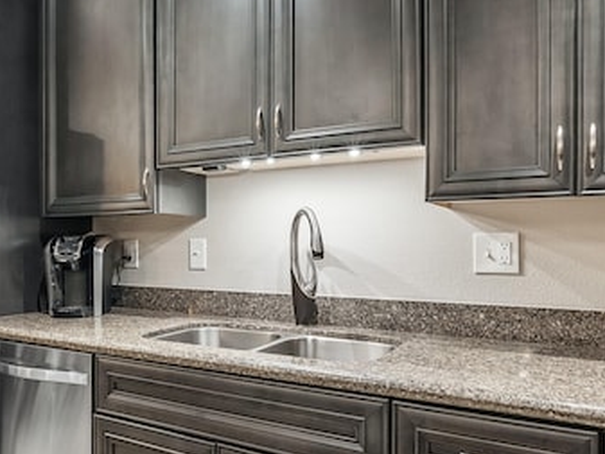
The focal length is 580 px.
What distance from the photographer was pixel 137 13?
7.09 feet

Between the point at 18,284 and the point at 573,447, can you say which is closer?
the point at 573,447

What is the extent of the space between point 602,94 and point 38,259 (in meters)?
2.08

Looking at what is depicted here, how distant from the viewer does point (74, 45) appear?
2320 millimetres

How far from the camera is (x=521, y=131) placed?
1.57m

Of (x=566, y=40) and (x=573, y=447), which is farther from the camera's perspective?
(x=566, y=40)

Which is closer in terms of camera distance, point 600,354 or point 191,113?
point 600,354

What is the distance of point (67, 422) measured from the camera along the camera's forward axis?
1.84m

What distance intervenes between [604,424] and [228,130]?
1.34 meters

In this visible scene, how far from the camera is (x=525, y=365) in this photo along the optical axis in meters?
1.51

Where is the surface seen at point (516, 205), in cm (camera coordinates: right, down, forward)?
(63, -7, 187)

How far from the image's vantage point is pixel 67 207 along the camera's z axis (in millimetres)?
2314

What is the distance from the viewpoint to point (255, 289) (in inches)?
89.9

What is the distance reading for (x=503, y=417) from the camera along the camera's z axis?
1.25 m

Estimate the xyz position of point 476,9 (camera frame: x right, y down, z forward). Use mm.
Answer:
(446, -571, 1607)

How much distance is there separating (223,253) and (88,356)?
2.42 feet

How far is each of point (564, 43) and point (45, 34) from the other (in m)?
1.97

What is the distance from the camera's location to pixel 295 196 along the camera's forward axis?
2.22 metres

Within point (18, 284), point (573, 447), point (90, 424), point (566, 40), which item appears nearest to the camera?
point (573, 447)

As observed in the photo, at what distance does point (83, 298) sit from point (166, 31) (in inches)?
43.5

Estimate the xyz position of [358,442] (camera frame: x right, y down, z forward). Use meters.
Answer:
(0.12, 0.50, 1.39)

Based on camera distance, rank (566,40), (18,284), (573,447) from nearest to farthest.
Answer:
(573,447) < (566,40) < (18,284)

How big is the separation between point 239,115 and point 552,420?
1.27 meters
